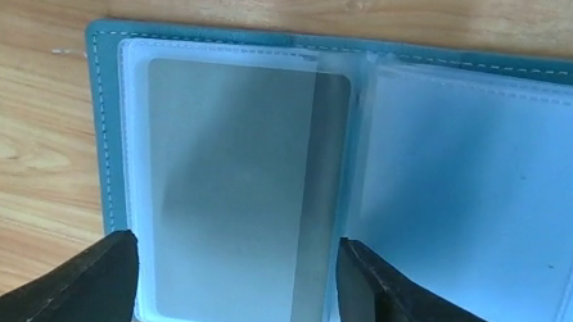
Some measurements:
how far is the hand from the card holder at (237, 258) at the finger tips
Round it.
2 cm

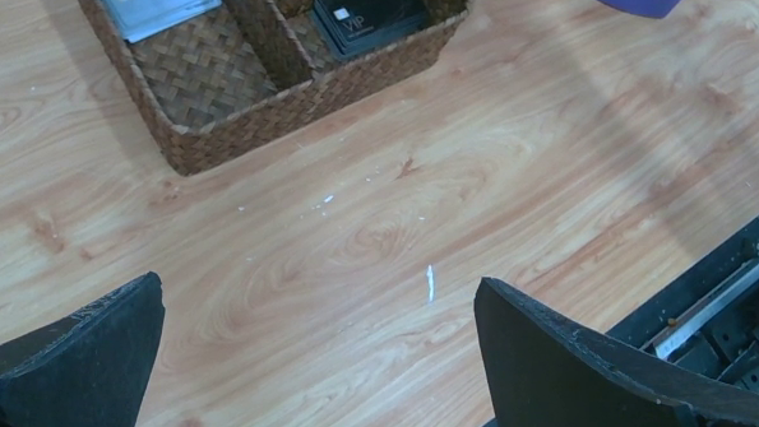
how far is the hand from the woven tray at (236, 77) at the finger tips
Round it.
35 cm

